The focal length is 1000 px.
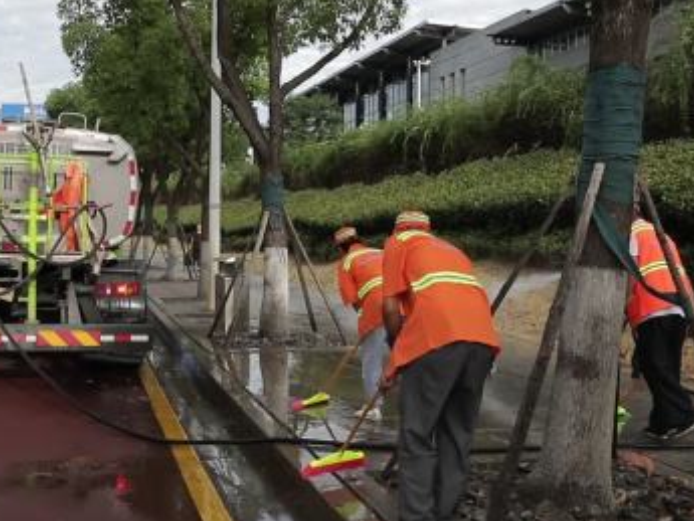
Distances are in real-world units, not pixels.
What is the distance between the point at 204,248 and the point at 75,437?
978cm

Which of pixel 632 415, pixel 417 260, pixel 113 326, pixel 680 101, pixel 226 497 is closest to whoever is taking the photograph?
pixel 417 260

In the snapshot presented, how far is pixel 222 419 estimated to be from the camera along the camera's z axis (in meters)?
8.27

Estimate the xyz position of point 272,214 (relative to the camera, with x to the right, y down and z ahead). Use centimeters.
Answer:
(-90, -56, 1202)

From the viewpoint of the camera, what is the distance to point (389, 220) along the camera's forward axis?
58.8 feet

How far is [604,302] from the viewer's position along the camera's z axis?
4691mm

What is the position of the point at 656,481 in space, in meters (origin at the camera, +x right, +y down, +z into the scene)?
(1.59, 1.14, 5.26)

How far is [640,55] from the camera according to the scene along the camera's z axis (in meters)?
4.70

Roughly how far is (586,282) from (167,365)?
7.42m

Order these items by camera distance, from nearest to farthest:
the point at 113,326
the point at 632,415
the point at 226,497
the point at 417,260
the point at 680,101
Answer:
the point at 417,260
the point at 226,497
the point at 632,415
the point at 113,326
the point at 680,101

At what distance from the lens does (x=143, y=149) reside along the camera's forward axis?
94.1ft

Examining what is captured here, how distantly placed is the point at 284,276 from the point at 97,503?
6.64 meters

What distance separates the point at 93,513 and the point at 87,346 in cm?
410

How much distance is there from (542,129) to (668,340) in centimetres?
1005

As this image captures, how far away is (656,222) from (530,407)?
1.15 m

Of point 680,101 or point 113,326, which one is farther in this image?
point 680,101

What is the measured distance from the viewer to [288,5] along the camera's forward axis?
1331 centimetres

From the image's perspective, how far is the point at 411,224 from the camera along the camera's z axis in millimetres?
4772

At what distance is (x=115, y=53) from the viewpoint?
2177 centimetres

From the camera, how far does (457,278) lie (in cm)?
453

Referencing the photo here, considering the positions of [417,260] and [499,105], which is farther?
[499,105]

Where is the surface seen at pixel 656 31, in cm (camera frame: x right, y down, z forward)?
(440, -327, 1427)

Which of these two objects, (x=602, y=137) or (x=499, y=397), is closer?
(x=602, y=137)
